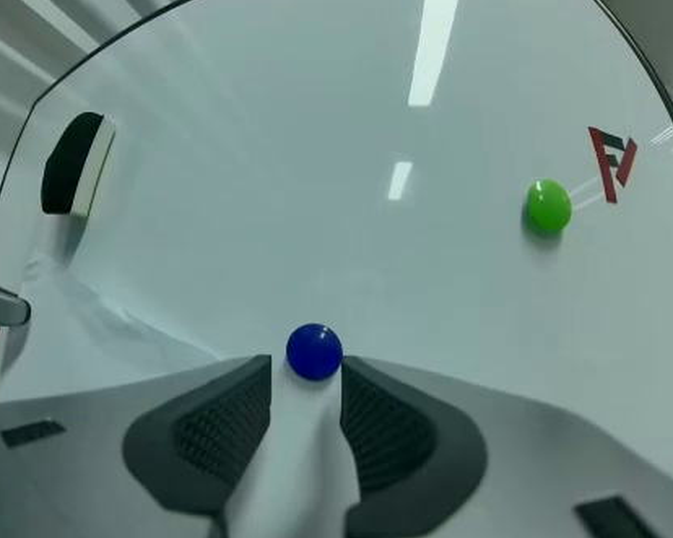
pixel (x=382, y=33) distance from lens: 14 cm
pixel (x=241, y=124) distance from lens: 15 cm
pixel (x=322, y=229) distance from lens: 14 cm
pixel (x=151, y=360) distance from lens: 14 cm
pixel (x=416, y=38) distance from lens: 14 cm
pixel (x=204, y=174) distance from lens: 15 cm
